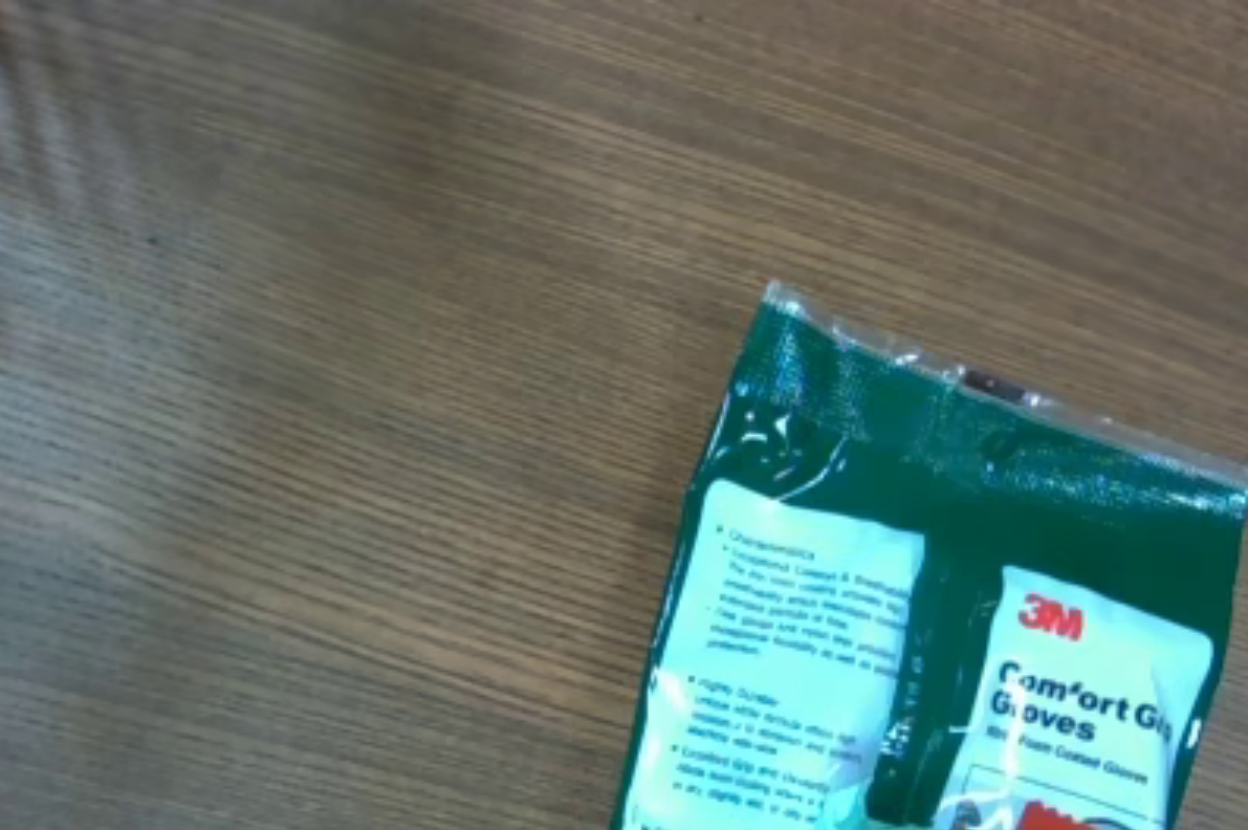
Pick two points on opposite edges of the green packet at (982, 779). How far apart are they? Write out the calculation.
Physical span ~ 12.8 cm
Opposite edges: (639, 699), (1171, 824)
Span in pixels = sqrt((1171 - 639)**2 + (824 - 699)**2) = 546 px
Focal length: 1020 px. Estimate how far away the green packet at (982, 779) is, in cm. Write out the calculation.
Depth = focal length * physical span / span in pixels = 1020 * 12.8 / 546 = 23.9 cm
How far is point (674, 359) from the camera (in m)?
0.243
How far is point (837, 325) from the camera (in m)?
0.251
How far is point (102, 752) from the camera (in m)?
0.213
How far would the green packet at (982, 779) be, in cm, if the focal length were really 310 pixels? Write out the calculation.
Depth = focal length * physical span / span in pixels = 310 * 12.8 / 546 = 7.3 cm
